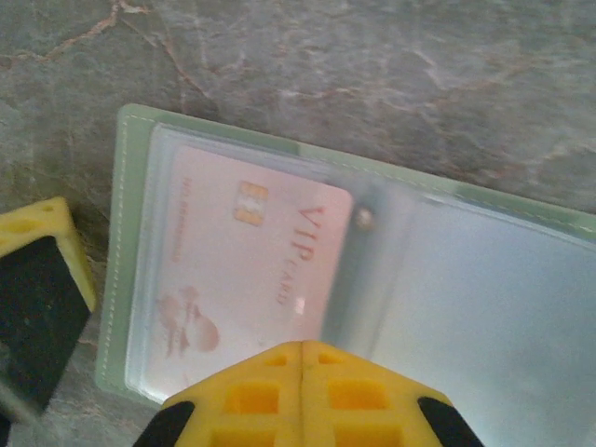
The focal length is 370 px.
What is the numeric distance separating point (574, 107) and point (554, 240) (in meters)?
0.031

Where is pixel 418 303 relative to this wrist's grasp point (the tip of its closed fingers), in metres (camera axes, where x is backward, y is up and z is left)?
(-0.005, 0.013, -0.031)

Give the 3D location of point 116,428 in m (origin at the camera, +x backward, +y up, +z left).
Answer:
(-0.152, -0.088, 0.078)

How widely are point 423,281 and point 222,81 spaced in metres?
0.082

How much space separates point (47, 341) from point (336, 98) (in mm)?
110

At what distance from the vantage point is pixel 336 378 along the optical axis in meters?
0.071

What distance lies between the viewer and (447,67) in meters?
0.089

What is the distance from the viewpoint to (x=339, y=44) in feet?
0.316

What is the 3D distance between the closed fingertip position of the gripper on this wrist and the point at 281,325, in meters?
0.020

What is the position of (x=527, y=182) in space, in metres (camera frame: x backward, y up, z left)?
(-0.087, 0.009, -0.055)

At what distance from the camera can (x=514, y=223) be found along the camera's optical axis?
0.293 feet

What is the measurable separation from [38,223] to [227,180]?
61 mm

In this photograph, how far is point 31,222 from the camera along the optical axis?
113mm

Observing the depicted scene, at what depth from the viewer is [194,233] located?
117 mm

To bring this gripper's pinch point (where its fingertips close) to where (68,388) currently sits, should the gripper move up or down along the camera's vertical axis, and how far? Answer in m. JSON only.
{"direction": "down", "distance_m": 0.039}

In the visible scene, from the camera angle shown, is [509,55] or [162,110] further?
[162,110]

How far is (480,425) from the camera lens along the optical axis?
99mm

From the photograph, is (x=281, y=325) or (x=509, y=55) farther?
(x=281, y=325)

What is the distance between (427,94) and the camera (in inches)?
3.60

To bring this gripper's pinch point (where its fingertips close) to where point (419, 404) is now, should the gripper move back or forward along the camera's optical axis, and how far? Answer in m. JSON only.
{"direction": "back", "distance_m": 0.032}

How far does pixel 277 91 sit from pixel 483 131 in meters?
0.056

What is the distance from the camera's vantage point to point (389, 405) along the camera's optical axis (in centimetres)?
6.3

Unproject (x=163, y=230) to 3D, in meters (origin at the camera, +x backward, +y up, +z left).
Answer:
(-0.122, -0.003, 0.046)

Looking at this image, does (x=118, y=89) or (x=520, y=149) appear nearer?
(x=520, y=149)
